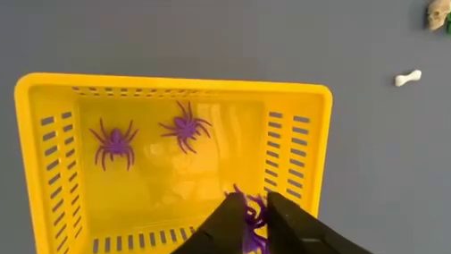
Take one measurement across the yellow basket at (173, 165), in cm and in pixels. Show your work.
Physical span ~ 15.4 cm
Edge pixels: (24, 168), (323, 168)
Span in the image = 323 - 24 = 299 px
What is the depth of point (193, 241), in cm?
6.7
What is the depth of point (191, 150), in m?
0.20
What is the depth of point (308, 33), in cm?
21.1
